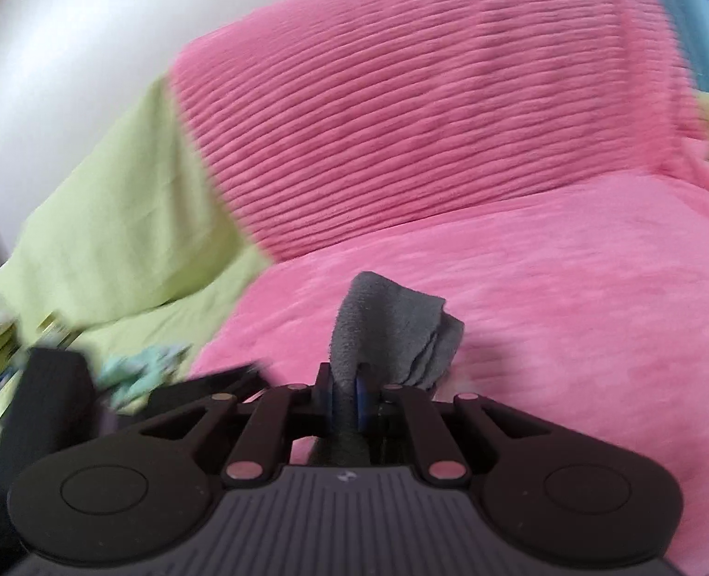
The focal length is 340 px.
Where in the image do you see a grey cloth, and how far from the camera (in cm)? Answer: <394, 325>, 16cm
How far is it from pixel <215, 101> over to pixel <476, 15>? Round it. Answer: 41cm.
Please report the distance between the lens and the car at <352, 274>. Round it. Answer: Car not visible.
Q: distance between pixel <472, 140> and pixel <538, 28>? Round it. Answer: 19cm.
Find a green cover. Give the pixel, then the depth in cm. Answer: <121, 214>, 61cm
